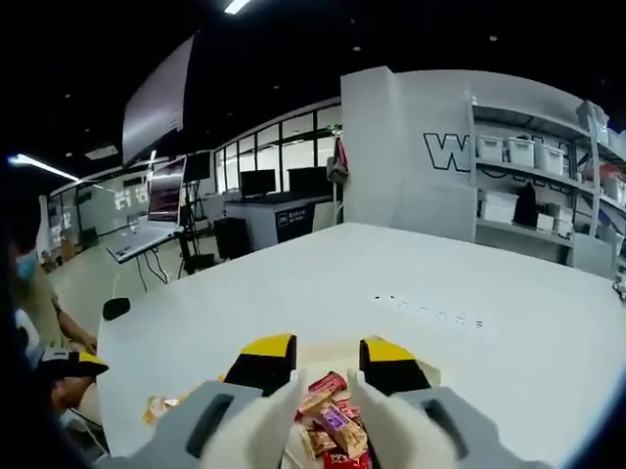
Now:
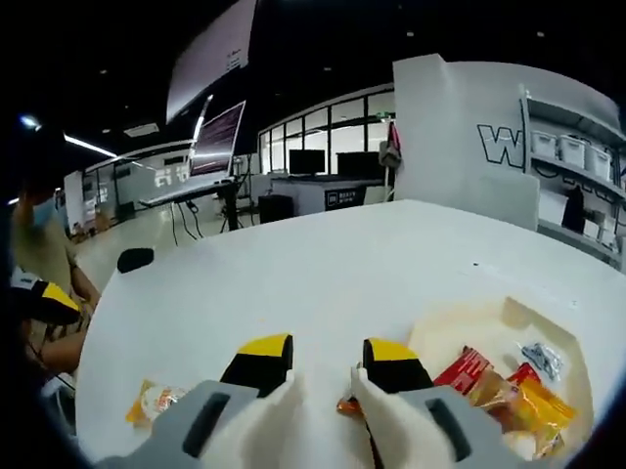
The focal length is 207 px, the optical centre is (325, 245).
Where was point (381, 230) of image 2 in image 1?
[305, 267]
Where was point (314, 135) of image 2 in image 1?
[267, 150]
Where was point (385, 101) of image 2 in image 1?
[334, 114]
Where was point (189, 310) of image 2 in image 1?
[165, 349]
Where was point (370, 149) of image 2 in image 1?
[319, 162]
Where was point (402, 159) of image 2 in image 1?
[349, 174]
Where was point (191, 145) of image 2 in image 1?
[148, 167]
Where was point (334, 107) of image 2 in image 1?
[284, 123]
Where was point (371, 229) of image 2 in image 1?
[296, 266]
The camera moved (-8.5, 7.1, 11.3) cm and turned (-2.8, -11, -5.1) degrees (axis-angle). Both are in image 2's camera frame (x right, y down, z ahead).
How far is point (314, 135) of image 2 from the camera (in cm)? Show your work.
Match in image 1: (267, 150)
Lens distortion: too large to triangulate
Estimated depth: about 429.5 cm
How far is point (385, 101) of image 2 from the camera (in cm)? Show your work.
Match in image 1: (334, 114)
Lens distortion: too large to triangulate
Estimated depth: about 282.0 cm
